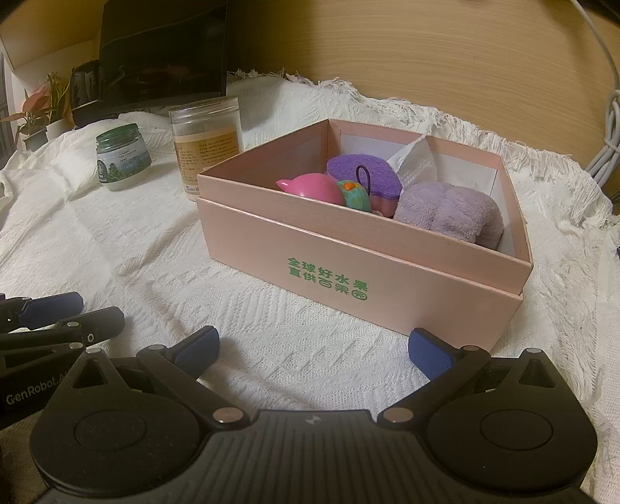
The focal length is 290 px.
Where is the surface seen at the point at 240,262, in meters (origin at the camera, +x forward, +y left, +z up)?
(0.185, 0.049, 0.000)

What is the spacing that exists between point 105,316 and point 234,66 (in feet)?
1.77

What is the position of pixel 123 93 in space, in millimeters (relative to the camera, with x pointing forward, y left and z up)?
(518, 491, 431)

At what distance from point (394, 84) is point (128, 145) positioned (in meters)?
0.36

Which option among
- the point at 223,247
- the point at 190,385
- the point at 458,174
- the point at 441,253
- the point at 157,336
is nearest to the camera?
the point at 190,385

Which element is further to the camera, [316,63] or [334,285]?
[316,63]

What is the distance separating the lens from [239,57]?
44.7cm

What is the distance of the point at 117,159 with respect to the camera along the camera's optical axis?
0.961 feet

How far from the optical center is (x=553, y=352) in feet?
0.43

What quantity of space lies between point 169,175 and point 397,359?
0.36 meters

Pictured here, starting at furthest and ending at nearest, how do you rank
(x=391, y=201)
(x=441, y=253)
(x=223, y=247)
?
(x=391, y=201), (x=223, y=247), (x=441, y=253)

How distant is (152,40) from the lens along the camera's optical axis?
367 millimetres

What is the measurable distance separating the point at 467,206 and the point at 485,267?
0.05 m

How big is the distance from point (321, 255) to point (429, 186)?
0.08 metres

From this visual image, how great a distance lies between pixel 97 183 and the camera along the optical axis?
33.3 centimetres

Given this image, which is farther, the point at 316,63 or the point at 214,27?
the point at 316,63

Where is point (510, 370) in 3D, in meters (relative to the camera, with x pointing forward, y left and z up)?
(0.067, -0.058, -0.032)

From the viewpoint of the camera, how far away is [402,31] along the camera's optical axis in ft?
0.90

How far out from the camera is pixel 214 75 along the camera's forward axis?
321 millimetres

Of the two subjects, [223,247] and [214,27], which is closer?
[223,247]

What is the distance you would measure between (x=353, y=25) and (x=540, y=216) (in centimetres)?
35.3

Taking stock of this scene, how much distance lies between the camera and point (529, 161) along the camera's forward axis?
0.841ft

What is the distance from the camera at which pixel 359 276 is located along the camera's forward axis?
0.14 m
